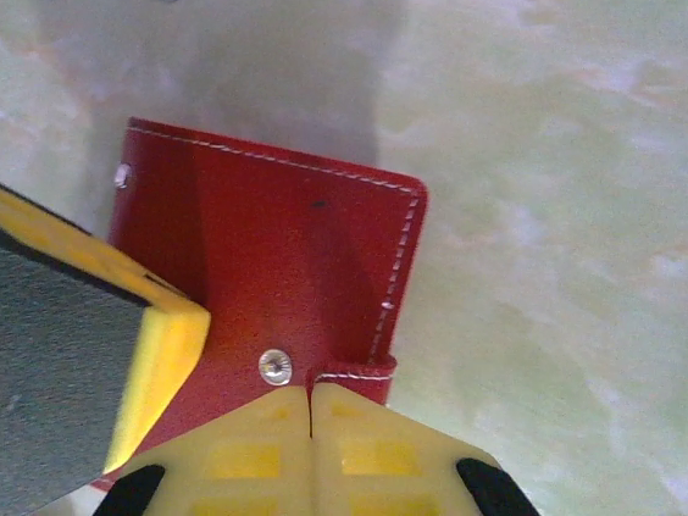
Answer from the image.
To point right at the red card holder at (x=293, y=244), I need to shift 0.4 cm left and 2.0 cm up.
The forward distance from the fingertips along the gripper's axis to the red card holder is 3.3 cm.
